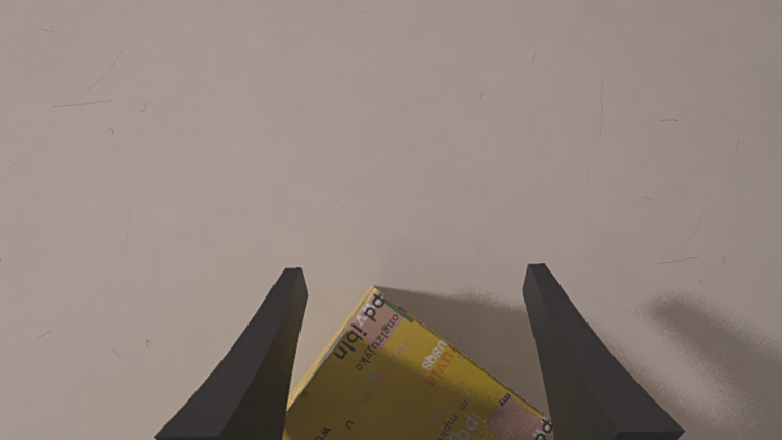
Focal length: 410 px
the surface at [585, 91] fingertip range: 5.4 inches
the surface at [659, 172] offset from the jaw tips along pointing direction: 3.2 inches
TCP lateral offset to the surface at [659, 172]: 4.9 inches to the right
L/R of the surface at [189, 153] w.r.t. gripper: Left
